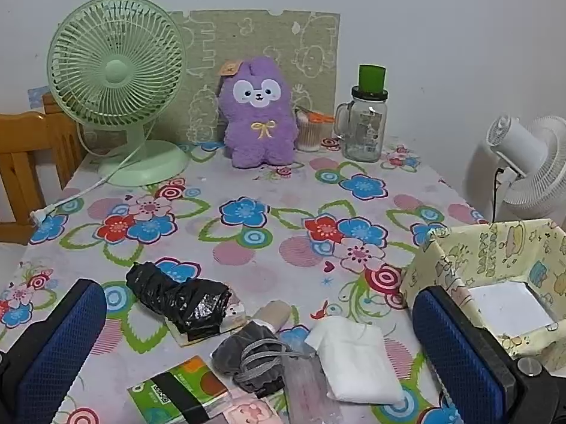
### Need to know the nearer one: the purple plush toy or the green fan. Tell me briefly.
The nearer one is the green fan.

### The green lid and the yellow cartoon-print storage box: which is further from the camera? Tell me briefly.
I'd go with the green lid.

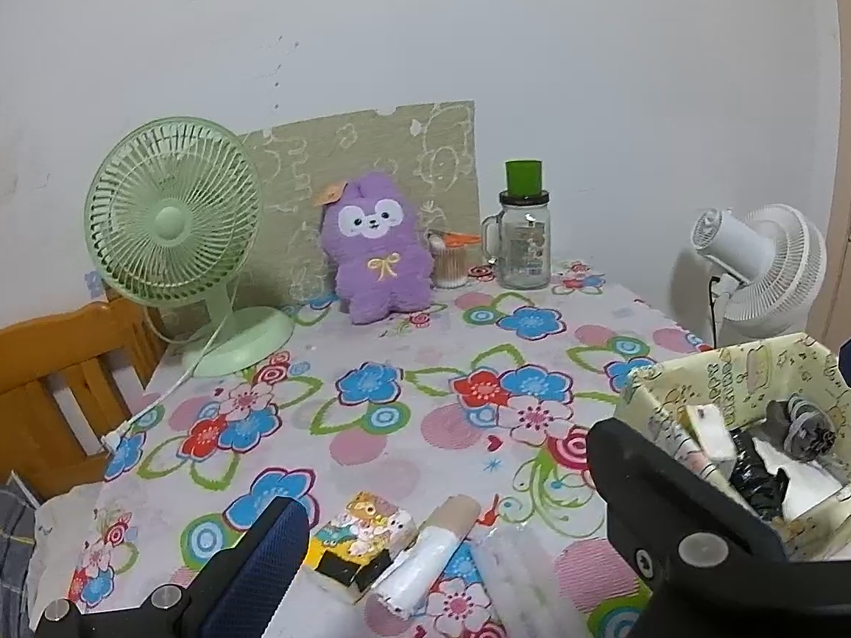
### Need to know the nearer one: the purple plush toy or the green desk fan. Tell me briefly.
The nearer one is the green desk fan.

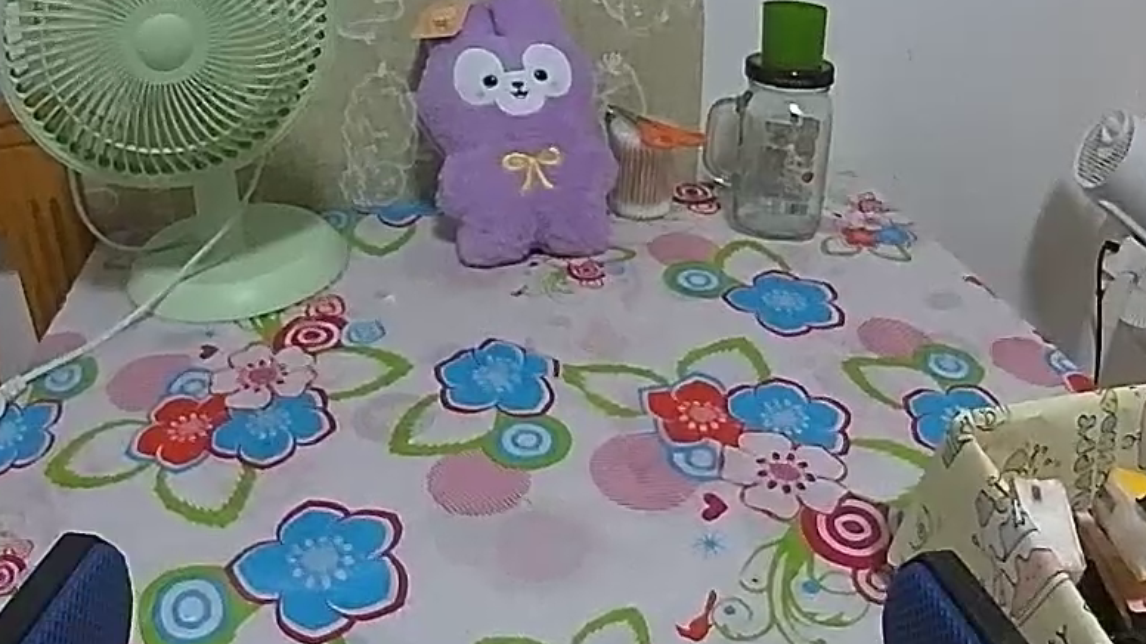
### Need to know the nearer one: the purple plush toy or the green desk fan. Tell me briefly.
The nearer one is the green desk fan.

